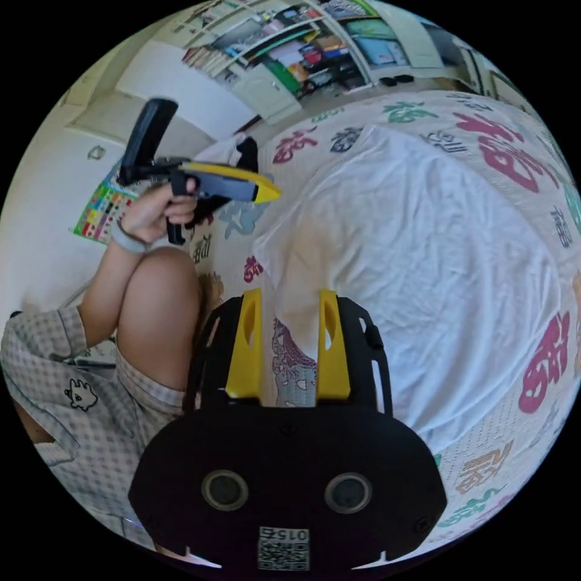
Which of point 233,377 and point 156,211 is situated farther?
point 156,211

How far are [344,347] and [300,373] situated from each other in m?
0.163

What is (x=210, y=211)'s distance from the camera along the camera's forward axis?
1.495 ft

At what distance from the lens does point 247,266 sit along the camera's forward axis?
0.319 m

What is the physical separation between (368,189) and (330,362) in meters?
0.244

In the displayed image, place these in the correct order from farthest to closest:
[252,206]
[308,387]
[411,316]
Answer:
[252,206]
[308,387]
[411,316]

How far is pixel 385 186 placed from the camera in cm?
18.9

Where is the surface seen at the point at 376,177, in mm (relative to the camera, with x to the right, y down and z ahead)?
(127, -173, 198)

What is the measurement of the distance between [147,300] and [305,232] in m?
0.298

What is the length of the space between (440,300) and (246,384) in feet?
0.640

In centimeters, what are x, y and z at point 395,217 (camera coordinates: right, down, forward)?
(13.2, -9.7, 17.8)

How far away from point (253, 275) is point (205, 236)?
0.899ft

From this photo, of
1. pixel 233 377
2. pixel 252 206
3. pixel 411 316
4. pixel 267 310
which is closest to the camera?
pixel 233 377

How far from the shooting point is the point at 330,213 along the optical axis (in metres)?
0.232

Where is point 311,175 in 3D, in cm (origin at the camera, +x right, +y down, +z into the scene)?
(3.9, -22.4, 27.3)

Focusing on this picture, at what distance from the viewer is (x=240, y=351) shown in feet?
0.243

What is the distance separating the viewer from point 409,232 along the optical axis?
0.547ft

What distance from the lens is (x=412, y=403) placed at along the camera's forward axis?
0.133m

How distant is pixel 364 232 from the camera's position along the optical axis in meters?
0.199

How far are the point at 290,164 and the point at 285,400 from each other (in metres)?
0.452

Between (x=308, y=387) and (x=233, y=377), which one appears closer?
(x=233, y=377)

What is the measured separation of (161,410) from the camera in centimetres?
23.5
